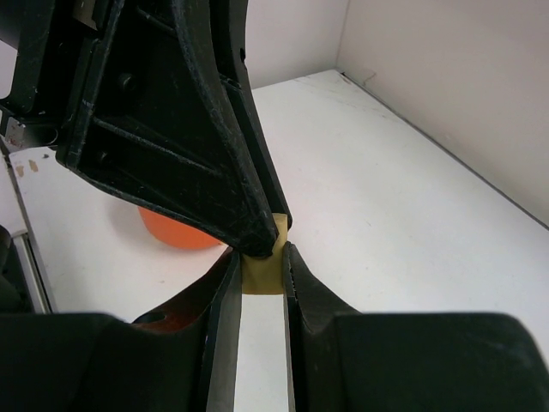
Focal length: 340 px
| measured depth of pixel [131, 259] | 43.8cm |
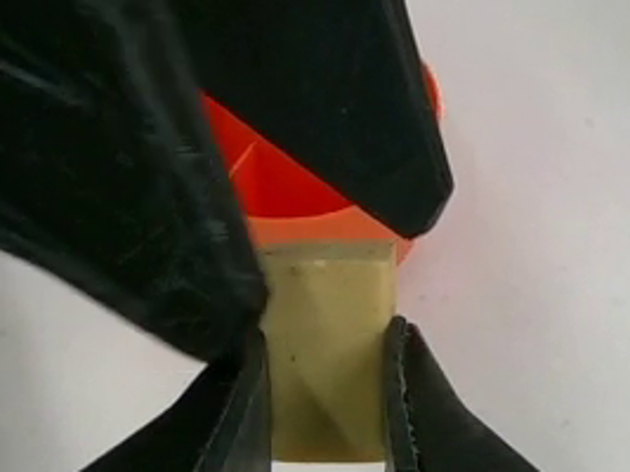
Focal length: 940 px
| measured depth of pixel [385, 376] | 12.3cm |
